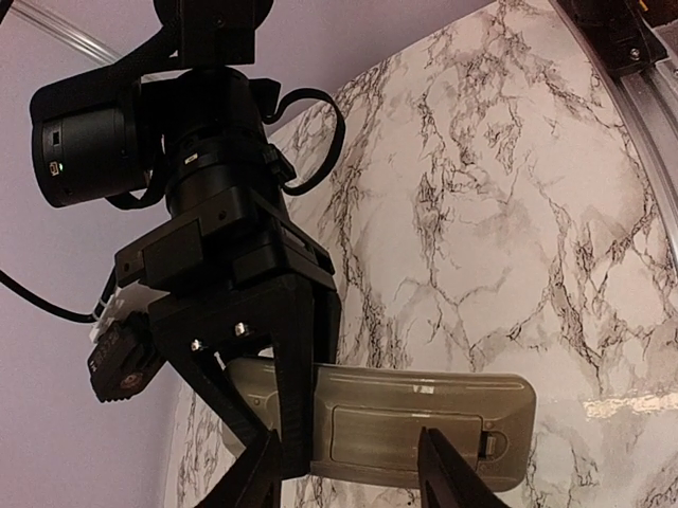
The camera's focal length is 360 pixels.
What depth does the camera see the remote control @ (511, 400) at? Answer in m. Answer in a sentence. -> In this image, the depth of the remote control @ (511, 400) is roughly 0.112 m.
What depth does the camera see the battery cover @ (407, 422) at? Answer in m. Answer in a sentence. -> In this image, the depth of the battery cover @ (407, 422) is roughly 0.119 m.
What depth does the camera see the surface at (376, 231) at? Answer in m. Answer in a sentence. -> In this image, the depth of the surface at (376, 231) is roughly 0.392 m.
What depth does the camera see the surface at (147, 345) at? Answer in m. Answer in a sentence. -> In this image, the depth of the surface at (147, 345) is roughly 0.162 m.
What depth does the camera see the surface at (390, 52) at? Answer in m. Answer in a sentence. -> In this image, the depth of the surface at (390, 52) is roughly 0.562 m.
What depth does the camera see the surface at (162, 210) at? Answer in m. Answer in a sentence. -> In this image, the depth of the surface at (162, 210) is roughly 0.673 m.
